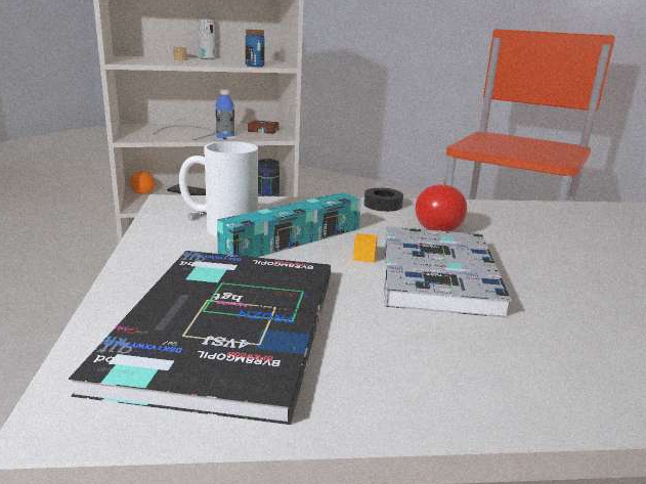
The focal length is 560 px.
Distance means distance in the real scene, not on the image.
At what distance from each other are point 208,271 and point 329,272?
127mm

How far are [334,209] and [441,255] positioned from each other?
154 millimetres

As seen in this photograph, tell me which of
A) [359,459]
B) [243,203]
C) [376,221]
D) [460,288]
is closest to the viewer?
[359,459]

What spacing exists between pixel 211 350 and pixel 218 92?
1735 millimetres

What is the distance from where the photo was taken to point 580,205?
0.91 m

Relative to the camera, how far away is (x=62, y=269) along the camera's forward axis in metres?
1.96

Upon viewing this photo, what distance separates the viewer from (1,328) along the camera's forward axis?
158.8 centimetres

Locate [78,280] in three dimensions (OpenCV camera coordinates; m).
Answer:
(-0.829, 0.132, 1.883)

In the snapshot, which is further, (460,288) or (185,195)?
(185,195)

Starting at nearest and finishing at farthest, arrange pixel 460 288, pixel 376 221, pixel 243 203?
1. pixel 460 288
2. pixel 243 203
3. pixel 376 221

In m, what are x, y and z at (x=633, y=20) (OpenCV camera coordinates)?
(1.318, -0.939, 2.366)

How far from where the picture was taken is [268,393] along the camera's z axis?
39.9cm

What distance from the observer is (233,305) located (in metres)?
0.51

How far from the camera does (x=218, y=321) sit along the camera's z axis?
0.49 meters

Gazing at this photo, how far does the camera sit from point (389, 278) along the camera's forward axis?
0.57m

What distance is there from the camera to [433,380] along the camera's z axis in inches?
17.71

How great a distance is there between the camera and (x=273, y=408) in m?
0.39

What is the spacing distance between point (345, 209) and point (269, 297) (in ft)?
0.76

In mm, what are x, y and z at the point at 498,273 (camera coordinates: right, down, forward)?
(188, 34, 597)

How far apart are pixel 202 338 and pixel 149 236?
10.96 inches

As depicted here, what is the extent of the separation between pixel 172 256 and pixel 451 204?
35.7 centimetres

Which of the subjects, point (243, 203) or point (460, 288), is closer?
point (460, 288)
